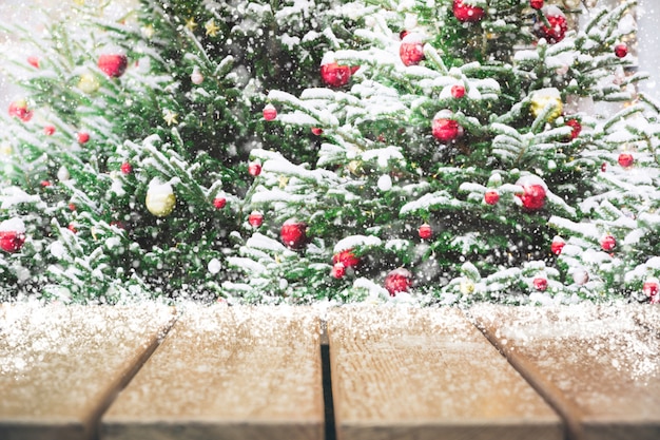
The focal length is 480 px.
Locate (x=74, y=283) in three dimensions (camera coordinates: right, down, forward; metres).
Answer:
(-1.20, 0.30, 2.25)

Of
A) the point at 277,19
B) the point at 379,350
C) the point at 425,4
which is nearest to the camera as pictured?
the point at 379,350

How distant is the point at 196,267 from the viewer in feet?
7.39

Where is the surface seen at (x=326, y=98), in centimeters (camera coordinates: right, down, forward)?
(-1, -45, 177)

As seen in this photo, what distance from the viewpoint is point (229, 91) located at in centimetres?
212

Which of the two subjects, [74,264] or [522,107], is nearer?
[522,107]

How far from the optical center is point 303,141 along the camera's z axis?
89.0 inches

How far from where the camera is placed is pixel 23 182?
8.73 ft

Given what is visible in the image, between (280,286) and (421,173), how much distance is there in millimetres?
736

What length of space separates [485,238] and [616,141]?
536mm

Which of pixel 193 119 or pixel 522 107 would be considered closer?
pixel 522 107

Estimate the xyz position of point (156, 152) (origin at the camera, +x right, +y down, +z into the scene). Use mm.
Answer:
(-695, -271, 1923)

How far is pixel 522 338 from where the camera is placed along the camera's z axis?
0.70m

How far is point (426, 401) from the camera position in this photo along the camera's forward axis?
47cm

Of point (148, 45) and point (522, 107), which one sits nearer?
point (522, 107)

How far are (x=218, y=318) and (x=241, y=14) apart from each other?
68.8 inches

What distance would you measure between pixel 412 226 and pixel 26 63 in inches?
81.0

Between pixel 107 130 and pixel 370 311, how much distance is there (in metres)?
2.02

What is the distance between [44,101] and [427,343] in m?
2.62

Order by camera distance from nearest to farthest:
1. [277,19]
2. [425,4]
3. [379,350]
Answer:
[379,350] → [425,4] → [277,19]

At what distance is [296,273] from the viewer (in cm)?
193

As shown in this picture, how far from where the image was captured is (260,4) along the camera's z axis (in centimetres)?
212

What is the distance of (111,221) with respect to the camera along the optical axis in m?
2.36
